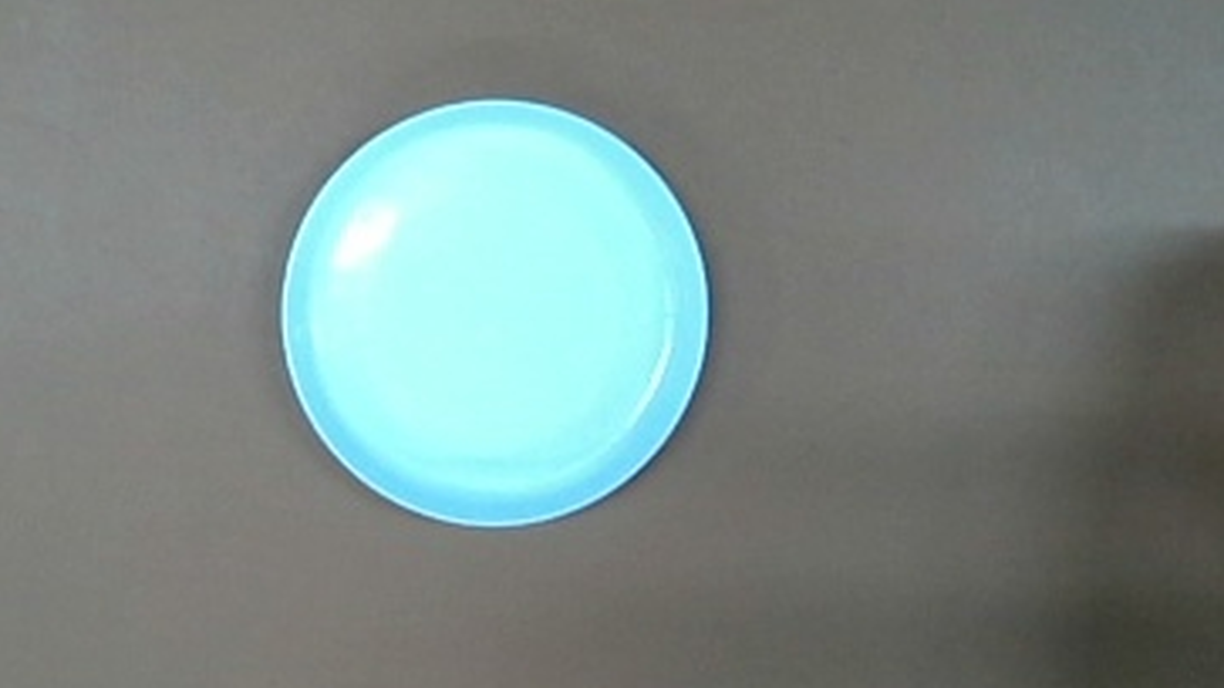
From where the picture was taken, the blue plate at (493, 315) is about 23.0 in away.
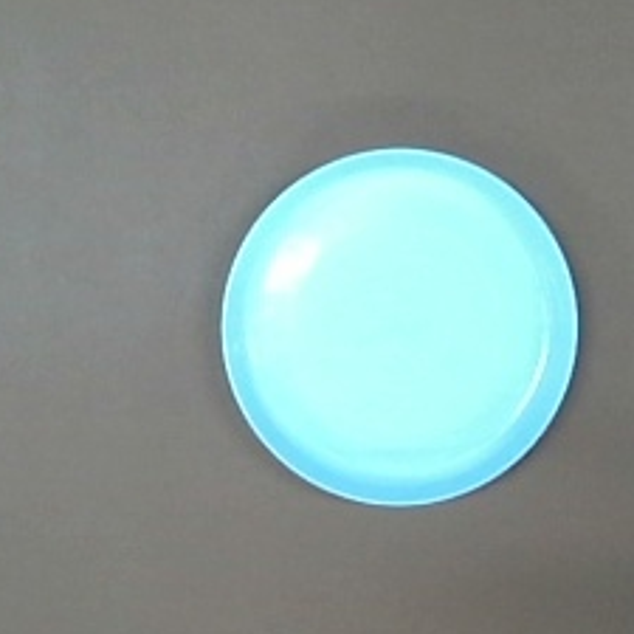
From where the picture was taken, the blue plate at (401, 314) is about 22.9 in away.
